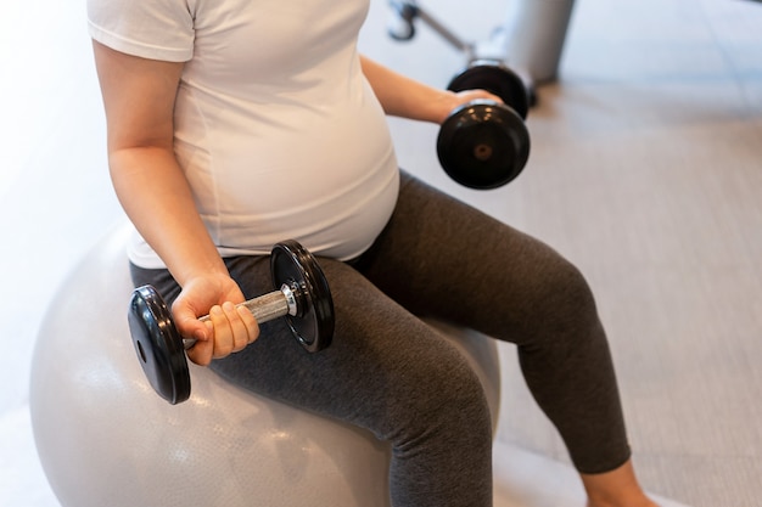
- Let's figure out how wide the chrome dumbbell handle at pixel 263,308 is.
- About 0.03 metres across.
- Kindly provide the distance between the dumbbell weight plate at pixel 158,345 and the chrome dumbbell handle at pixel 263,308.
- About 0.14 metres, straight-line.
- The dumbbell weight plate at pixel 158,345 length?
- Somewhere around 0.14 metres.
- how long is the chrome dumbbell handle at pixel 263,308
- 0.15 metres end to end.
